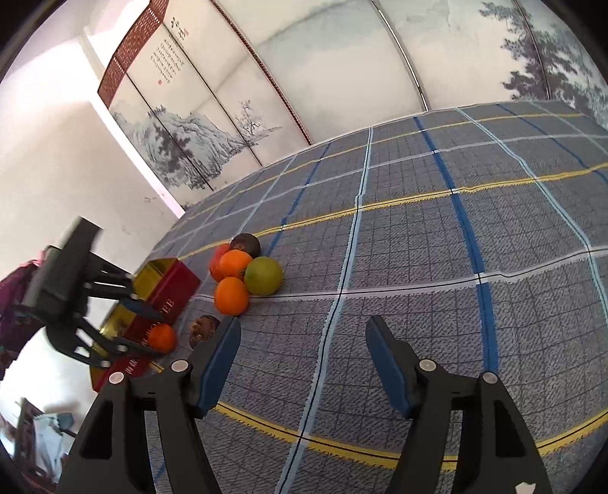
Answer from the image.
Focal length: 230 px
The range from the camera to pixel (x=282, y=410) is 12.7 cm.
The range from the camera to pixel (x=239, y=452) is 11.4 cm.
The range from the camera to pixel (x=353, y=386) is 12.0 cm.
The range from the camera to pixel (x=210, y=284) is 29.5 cm.
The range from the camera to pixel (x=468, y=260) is 13.4 cm.
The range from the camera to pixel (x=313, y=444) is 10.3 cm.
